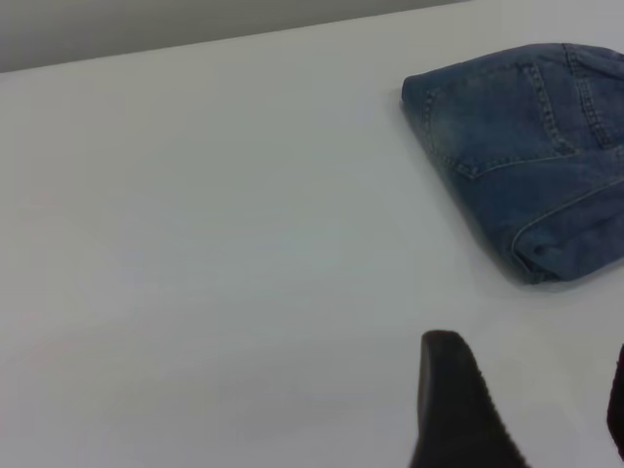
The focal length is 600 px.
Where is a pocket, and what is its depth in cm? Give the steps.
Location: (490, 121)
Endpoints: (428, 137), (551, 106)
Size in the image = sqrt((551 - 428)^2 + (137 - 106)^2) = 127 px
True size: about 12.5 cm
Distance from the camera = focal length * true size / size in the image = 600 * 12.5 / 127 = 59.1 cm
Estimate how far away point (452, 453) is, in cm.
8.2
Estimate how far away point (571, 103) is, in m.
0.60
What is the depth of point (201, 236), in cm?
53.7
